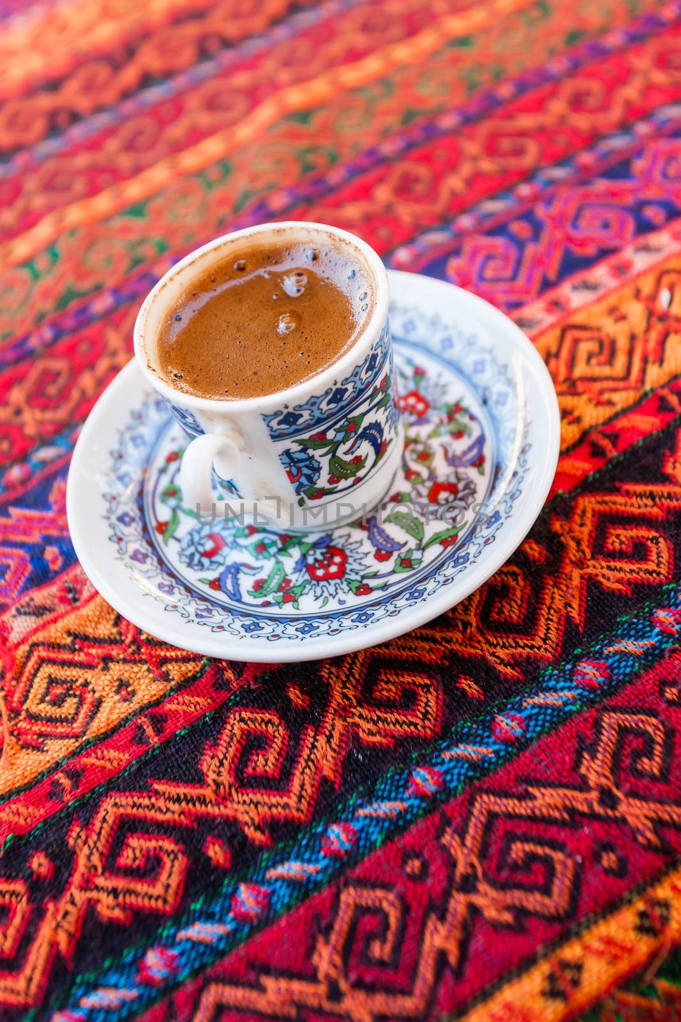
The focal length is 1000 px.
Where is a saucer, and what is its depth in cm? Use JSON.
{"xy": [336, 565], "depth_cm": 22.9}
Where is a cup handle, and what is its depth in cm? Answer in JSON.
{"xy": [224, 469], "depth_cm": 22.0}
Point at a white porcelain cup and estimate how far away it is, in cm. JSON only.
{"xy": [291, 427], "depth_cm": 21.0}
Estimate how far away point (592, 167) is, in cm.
31.1
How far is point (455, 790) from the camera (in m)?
0.203
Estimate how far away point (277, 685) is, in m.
0.224
